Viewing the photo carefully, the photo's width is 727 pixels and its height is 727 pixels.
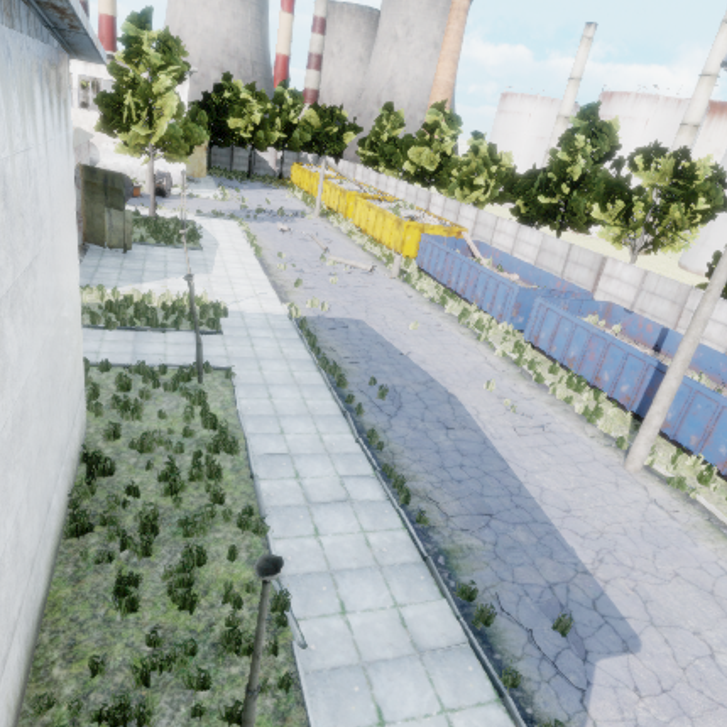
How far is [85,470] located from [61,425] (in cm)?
243

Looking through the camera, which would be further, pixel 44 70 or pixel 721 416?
pixel 721 416

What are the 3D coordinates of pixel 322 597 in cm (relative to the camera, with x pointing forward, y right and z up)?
(958, -75, -424)

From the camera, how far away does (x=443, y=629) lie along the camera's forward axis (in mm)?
9345

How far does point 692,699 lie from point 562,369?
1544 centimetres

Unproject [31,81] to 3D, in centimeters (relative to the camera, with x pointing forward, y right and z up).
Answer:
(720, -439, 370)

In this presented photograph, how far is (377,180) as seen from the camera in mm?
62734

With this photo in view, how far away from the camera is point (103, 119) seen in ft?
102

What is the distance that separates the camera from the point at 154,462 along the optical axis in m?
12.3

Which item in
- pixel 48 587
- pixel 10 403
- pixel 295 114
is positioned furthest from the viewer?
pixel 295 114

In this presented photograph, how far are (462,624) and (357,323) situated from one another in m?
16.1

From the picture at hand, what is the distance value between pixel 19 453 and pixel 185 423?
24.2 feet

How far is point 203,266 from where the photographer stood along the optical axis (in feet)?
92.8

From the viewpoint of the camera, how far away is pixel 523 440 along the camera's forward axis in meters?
16.6

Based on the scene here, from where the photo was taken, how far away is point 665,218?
3318cm

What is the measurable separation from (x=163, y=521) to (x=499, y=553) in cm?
707

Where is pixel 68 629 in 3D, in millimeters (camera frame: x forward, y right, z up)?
(8100, -4565, -4125)

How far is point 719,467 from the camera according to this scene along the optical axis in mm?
16502

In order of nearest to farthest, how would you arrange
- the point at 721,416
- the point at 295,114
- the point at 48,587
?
the point at 48,587
the point at 721,416
the point at 295,114

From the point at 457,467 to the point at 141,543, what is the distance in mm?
8108

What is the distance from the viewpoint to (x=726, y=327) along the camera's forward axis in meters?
23.7

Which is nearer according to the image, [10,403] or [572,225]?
[10,403]

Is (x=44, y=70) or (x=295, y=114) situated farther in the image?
(x=295, y=114)
